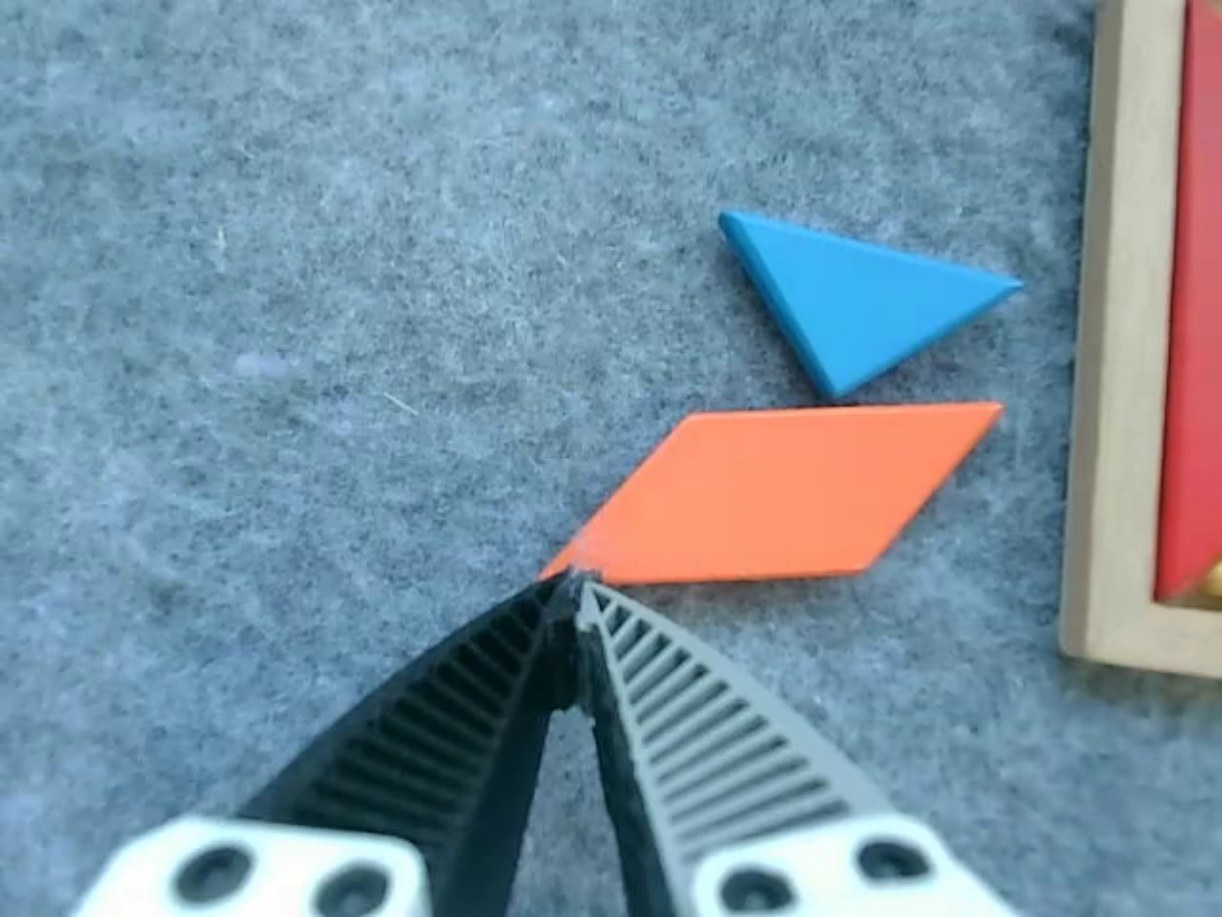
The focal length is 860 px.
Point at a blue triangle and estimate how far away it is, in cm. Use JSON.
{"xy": [860, 297], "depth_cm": 13.0}
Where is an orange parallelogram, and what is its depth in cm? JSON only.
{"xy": [783, 497], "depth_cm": 12.7}
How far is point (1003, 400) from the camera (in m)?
0.14
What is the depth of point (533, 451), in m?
0.14
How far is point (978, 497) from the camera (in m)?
0.14
